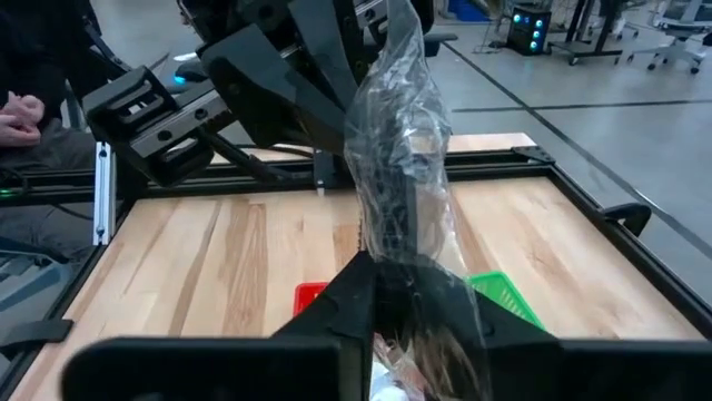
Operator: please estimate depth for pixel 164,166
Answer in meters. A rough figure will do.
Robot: About 0.19 m
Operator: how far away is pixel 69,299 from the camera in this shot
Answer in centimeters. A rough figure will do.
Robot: About 43 cm
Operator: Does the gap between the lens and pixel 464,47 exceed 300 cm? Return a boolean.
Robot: True
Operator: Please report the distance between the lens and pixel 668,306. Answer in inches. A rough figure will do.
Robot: About 17 in
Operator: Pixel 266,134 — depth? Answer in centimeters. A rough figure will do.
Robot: About 18 cm
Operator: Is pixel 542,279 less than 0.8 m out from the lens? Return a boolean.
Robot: True
